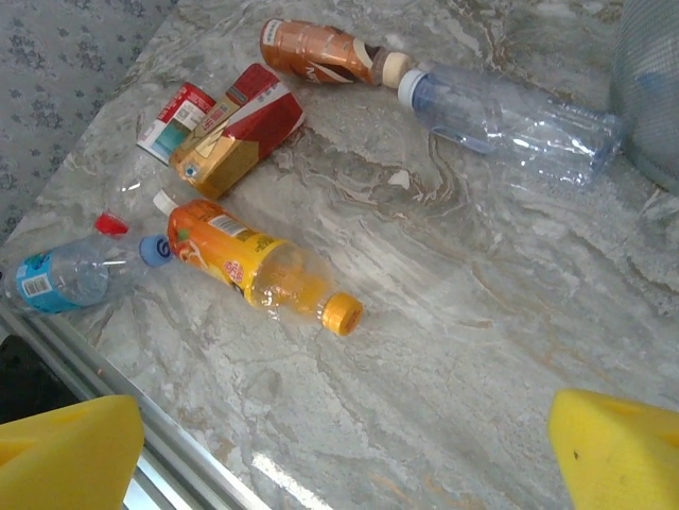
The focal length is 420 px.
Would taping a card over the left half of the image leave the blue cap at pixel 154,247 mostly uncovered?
no
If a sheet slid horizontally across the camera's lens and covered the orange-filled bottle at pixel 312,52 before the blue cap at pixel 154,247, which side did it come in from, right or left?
right
